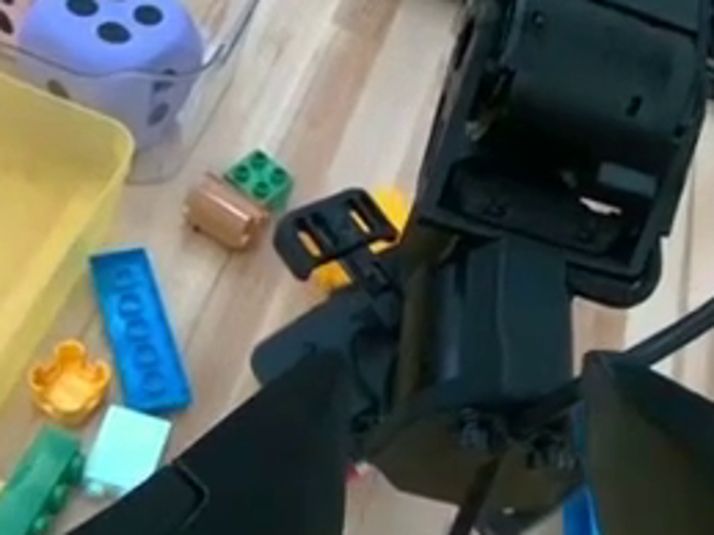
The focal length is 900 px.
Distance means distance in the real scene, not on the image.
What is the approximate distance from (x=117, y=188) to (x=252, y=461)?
43.0 centimetres

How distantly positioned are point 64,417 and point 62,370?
25 mm

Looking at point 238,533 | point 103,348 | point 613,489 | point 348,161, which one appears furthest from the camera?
point 348,161

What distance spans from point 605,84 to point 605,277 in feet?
0.205

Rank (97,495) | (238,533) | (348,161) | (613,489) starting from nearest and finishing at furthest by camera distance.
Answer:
(238,533)
(613,489)
(97,495)
(348,161)

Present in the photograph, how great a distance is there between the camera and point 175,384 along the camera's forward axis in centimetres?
47.5

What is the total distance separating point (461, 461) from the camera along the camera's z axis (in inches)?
10.95

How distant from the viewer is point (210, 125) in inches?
23.19

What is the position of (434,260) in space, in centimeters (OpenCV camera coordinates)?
(2.5, -0.2, 29.2)

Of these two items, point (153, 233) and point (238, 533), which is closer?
point (238, 533)

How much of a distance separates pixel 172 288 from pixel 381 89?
23.1cm

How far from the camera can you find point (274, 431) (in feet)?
0.268

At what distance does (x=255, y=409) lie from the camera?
0.088 metres

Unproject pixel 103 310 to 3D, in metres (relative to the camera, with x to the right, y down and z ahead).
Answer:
(-0.136, 0.023, 0.486)

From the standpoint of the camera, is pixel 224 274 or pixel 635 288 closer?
pixel 635 288

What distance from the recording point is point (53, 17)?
1.627ft

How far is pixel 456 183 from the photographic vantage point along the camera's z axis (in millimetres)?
276

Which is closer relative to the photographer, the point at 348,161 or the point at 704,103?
the point at 704,103

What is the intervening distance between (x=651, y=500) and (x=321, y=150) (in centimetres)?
53.1

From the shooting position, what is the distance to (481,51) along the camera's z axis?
0.269 meters

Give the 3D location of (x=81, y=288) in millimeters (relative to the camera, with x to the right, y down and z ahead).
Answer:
(-152, 11, 500)

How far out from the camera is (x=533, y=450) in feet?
0.879

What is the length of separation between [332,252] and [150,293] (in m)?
0.133
